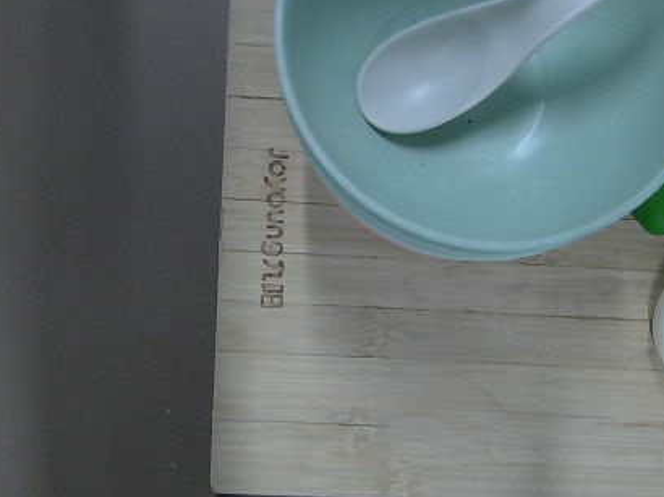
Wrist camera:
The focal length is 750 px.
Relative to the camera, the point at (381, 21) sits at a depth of 269 mm.
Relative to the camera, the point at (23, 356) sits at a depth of 352 mm.
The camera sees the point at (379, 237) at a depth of 330 mm.
